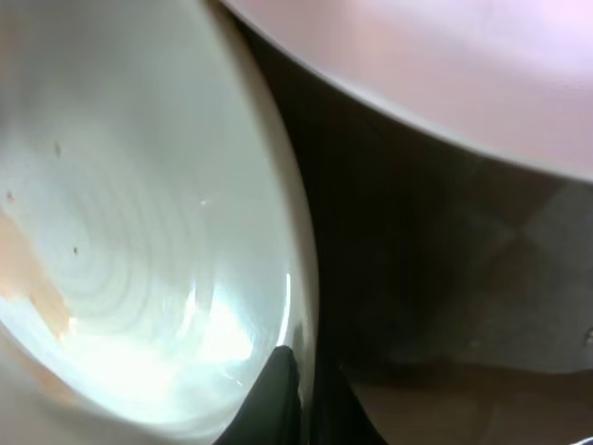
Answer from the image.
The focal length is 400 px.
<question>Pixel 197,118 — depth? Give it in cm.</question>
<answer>About 8.9 centimeters.</answer>
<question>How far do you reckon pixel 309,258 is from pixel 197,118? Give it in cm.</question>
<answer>approx 4.0 centimeters</answer>
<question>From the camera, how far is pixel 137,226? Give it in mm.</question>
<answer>The camera is 110 millimeters from pixel 137,226.</answer>
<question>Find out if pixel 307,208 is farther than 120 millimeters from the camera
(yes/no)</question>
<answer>no</answer>
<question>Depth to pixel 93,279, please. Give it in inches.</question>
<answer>Somewhere near 5.0 inches.</answer>
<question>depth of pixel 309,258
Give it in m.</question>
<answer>Its depth is about 0.088 meters.</answer>
